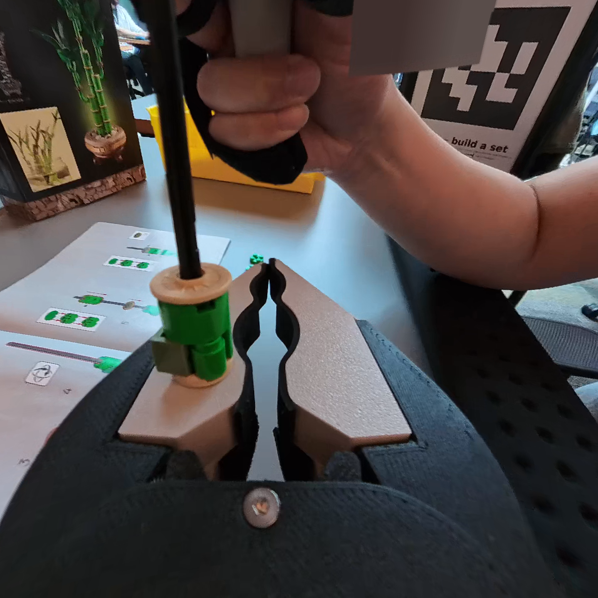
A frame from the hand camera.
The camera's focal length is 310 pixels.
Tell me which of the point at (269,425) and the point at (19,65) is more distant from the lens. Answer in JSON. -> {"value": "point at (19,65)"}
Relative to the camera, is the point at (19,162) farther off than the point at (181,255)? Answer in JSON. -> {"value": true}
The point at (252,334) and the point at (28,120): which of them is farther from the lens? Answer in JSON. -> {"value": "point at (28,120)"}
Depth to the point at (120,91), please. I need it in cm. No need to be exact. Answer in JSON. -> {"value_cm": 41}
